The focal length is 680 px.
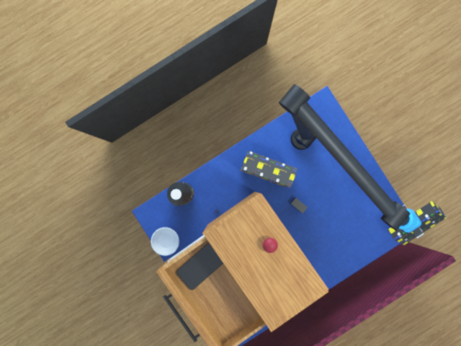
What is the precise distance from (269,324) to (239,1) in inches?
64.87

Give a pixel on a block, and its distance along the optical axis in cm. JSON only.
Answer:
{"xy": [298, 205], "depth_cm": 228.5}

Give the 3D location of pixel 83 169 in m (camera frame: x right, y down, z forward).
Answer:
(-0.658, -0.018, 3.016)

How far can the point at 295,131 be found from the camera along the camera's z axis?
2.29 metres

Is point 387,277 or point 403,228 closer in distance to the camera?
point 403,228

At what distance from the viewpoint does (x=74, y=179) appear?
3.02 m

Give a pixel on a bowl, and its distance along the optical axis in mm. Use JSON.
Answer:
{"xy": [165, 241], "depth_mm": 2317}

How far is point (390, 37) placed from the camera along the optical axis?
9.927ft

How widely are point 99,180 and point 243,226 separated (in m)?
1.28

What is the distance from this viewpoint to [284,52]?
302.5 centimetres

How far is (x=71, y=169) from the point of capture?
3.02 metres

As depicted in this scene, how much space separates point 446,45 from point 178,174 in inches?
52.43

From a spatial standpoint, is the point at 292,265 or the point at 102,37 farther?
the point at 102,37

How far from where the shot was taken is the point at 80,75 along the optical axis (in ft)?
9.92

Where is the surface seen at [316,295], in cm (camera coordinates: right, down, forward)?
(24.1, 34.3, 189.4)

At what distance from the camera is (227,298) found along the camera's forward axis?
6.656 feet

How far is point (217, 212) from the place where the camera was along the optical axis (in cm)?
231.6

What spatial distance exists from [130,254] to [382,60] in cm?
142.1

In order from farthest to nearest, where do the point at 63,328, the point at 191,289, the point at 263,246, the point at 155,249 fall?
the point at 63,328, the point at 155,249, the point at 191,289, the point at 263,246
